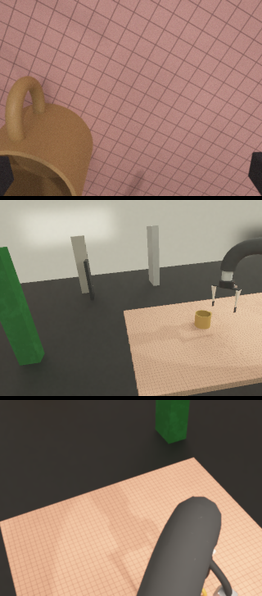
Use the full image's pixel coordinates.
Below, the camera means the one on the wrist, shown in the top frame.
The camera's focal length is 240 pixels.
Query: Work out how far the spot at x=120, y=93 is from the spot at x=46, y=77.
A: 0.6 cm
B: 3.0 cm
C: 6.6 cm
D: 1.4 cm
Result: C
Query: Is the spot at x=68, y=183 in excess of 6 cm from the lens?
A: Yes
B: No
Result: A
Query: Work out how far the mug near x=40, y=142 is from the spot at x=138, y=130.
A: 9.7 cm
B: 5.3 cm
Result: A
